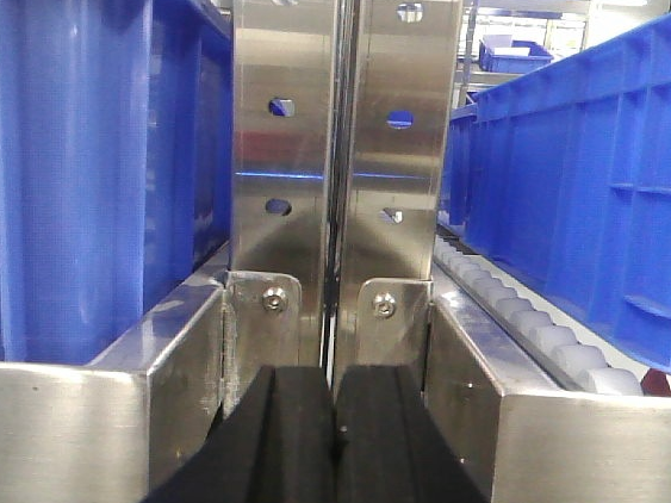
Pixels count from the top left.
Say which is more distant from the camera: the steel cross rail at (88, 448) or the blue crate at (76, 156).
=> the blue crate
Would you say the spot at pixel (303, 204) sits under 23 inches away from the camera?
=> yes
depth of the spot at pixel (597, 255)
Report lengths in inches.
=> about 13 inches
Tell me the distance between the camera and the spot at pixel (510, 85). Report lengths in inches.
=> about 20 inches
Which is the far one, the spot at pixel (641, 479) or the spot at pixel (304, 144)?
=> the spot at pixel (304, 144)
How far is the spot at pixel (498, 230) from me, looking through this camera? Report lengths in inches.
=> about 21 inches
